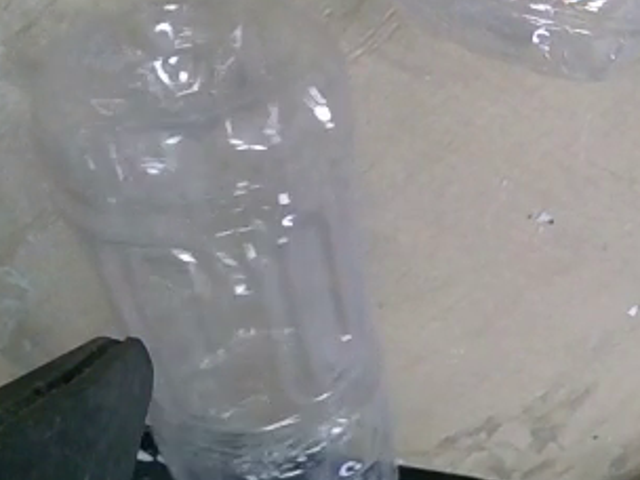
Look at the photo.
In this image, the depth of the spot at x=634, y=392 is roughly 397 mm.
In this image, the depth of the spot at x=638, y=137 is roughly 298 mm.
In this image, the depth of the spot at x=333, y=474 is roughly 289 mm.
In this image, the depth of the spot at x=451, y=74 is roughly 252 mm.
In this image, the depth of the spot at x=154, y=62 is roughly 218 mm.
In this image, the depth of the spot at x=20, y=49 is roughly 205 mm.
